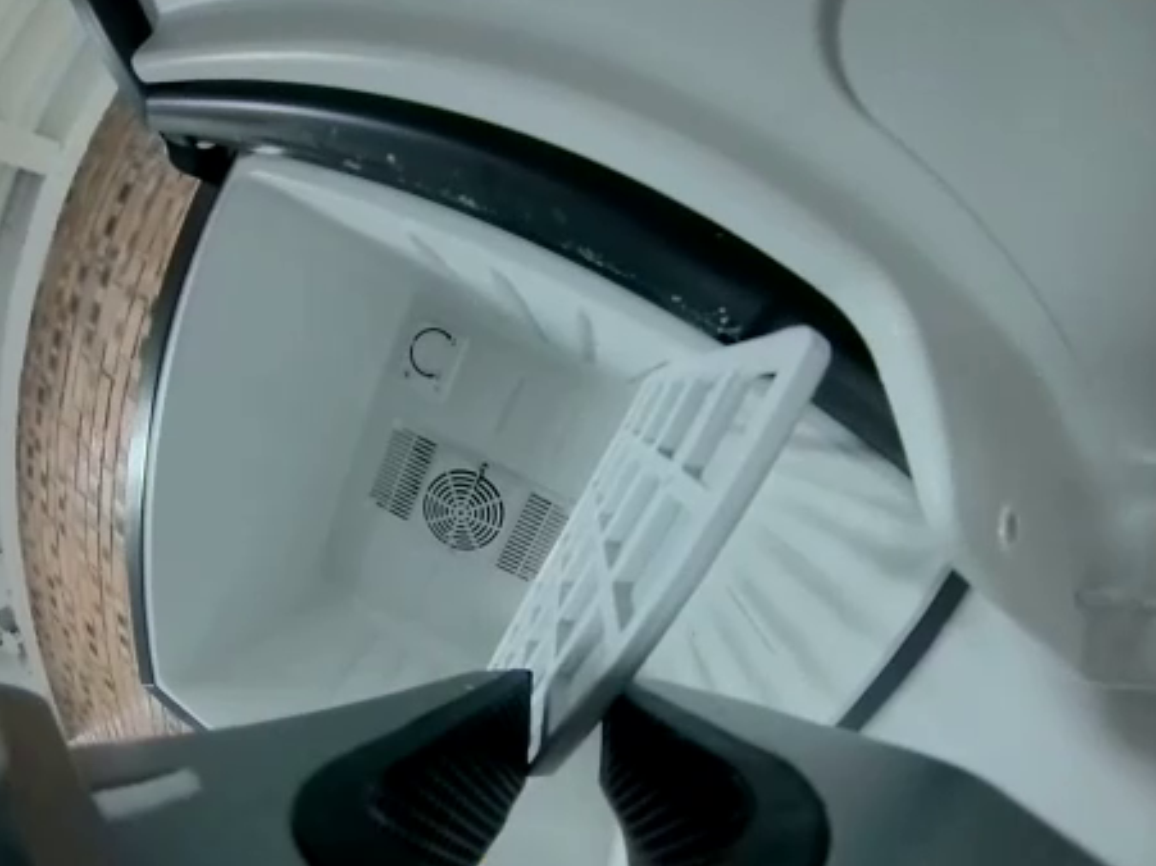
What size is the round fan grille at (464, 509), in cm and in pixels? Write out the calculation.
True size ≈ 8.0 cm
Edges: (446, 473), (483, 546)
Size in the image = √((483 - 446)² + (546 - 473)²) = 82 px
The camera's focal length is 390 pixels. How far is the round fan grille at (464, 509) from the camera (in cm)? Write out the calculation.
Distance = focal length · true size / size in the image = 390 · 8.0 / 82 = 38.0 cm
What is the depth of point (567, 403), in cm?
34.3
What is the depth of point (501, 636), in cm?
40.5
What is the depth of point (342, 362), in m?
0.281
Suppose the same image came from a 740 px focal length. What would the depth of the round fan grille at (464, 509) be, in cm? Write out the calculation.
Distance = focal length · true size / size in the image = 740 · 8.0 / 82 = 72.2 cm
